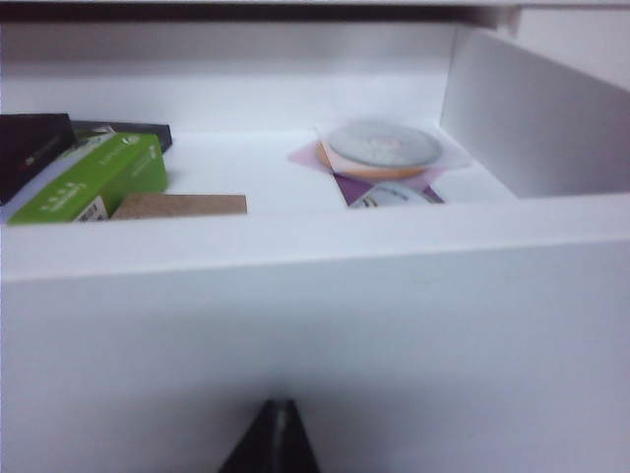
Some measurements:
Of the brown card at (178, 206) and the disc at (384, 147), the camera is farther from the disc.
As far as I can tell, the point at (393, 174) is 17.1 in from the camera.
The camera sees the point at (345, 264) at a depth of 3.1 in.
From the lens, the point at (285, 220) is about 3.4 in away.
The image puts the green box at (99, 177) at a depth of 11.1 in.
